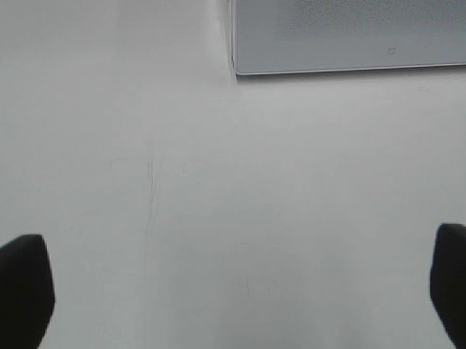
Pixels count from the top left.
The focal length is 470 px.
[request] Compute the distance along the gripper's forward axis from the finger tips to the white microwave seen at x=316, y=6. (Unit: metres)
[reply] Approx. 0.373 m
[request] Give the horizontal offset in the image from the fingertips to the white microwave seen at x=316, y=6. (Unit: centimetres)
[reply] Right: 7.2 cm
